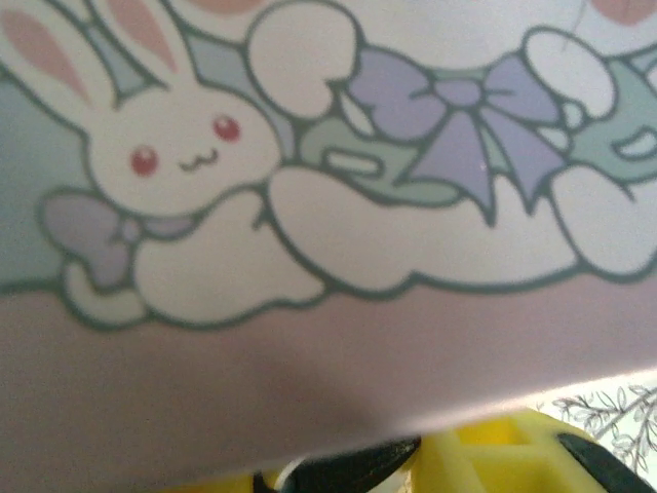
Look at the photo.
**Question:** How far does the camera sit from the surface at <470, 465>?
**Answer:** ~0.06 m

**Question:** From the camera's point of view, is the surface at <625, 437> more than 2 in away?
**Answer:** yes

